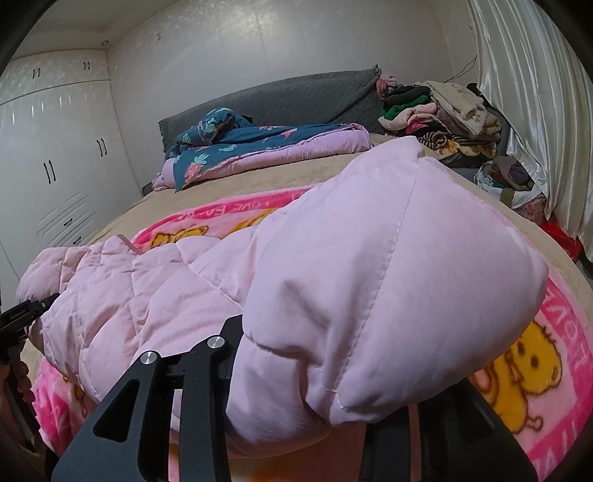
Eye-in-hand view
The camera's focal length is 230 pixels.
By my estimate, the spot at (411, 111) is 1211mm from the camera.
By my estimate, the spot at (418, 90) is 1227mm from the camera.
By my estimate, the spot at (183, 329) is 123mm from the camera.
By my estimate, the spot at (170, 224) is 666mm from the camera.
By my estimate, the spot at (316, 142) is 1171mm from the camera.
By my estimate, the spot at (469, 174) is 1181mm from the camera.
The camera's distance to the spot at (360, 74) comes out to 1550mm.
The spot at (360, 74) lies at a distance from the spot at (418, 90) of about 592mm.
